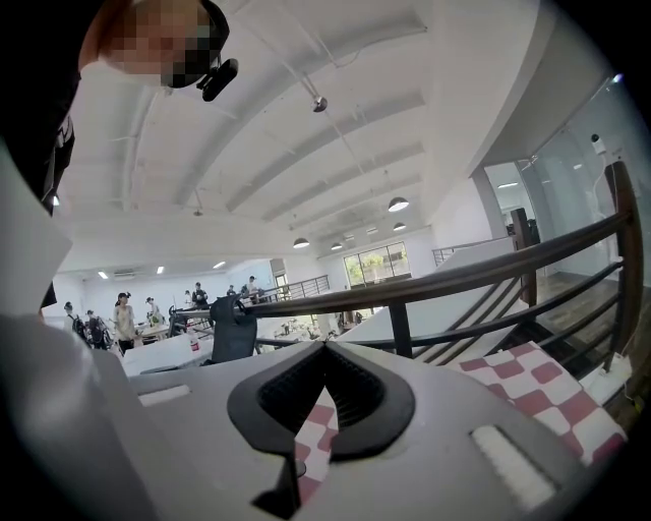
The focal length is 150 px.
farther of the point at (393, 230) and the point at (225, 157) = point at (393, 230)
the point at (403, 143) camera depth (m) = 2.81
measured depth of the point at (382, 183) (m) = 4.01
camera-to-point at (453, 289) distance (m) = 0.40
